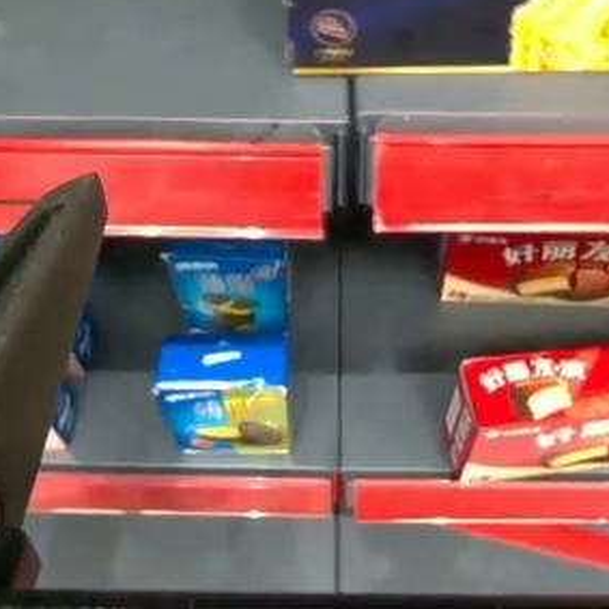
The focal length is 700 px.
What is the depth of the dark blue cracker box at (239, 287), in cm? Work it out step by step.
Actual size ≈ 9.7 cm
Endpoints: (175, 287), (287, 287)
Size in pixels = 287 − 175 = 112 px
Distance from the camera = focal length × actual size / size in pixels = 700 × 9.7 / 112 = 60.6 cm
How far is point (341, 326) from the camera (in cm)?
68.5
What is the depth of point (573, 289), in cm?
66.8
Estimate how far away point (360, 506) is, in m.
0.612
